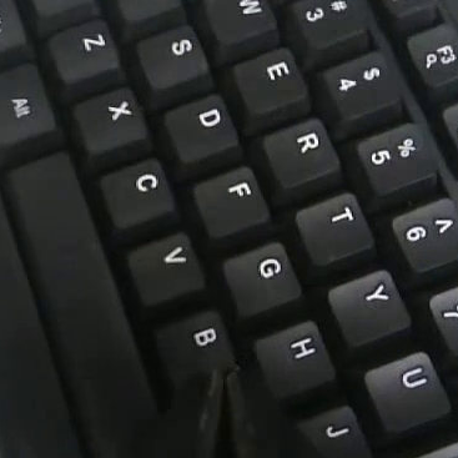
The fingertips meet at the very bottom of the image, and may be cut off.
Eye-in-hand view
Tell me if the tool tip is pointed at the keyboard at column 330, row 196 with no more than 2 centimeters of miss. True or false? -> False
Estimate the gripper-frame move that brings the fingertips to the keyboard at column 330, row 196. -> 2.4 centimeters to the right, 4.2 centimeters up and 3.2 centimeters forward
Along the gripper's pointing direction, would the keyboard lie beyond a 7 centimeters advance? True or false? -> False
